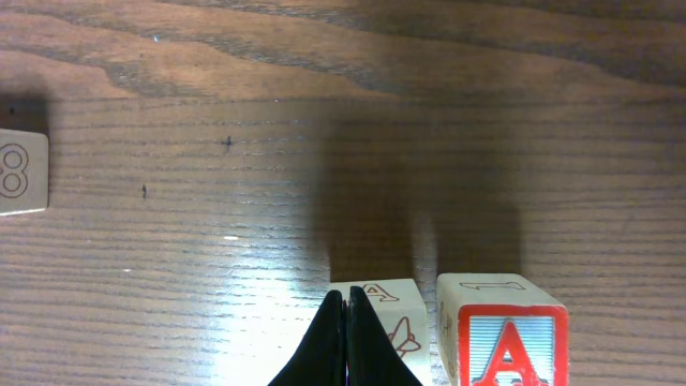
How far are you from the whitish block near (393, 295)? Measure from the fingertips. Reply in plain English. -> Distance from the fingertips to the whitish block near (393, 295): 0.025 metres.
